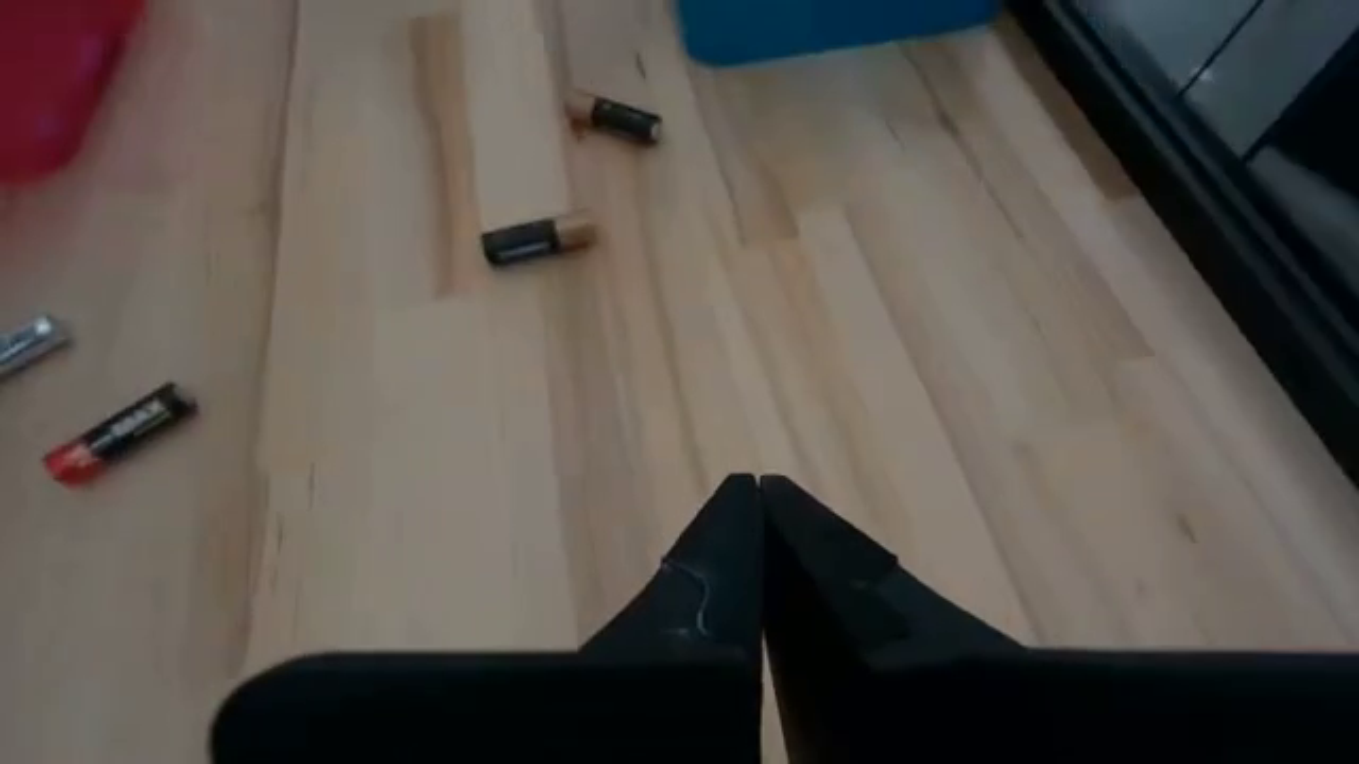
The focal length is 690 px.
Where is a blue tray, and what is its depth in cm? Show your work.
Position in the image: (737, 30)
Edge pixels: (684, 32), (941, 32)
Size in pixels = 941 - 684 = 257 px
Actual size ≈ 13.6 cm
Depth = focal length * actual size / size in pixels = 690 * 13.6 / 257 = 36.5 cm
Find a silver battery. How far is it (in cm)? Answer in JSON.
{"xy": [30, 342], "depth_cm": 28.0}
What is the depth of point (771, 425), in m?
0.261
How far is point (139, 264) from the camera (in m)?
0.311
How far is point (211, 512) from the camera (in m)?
0.253
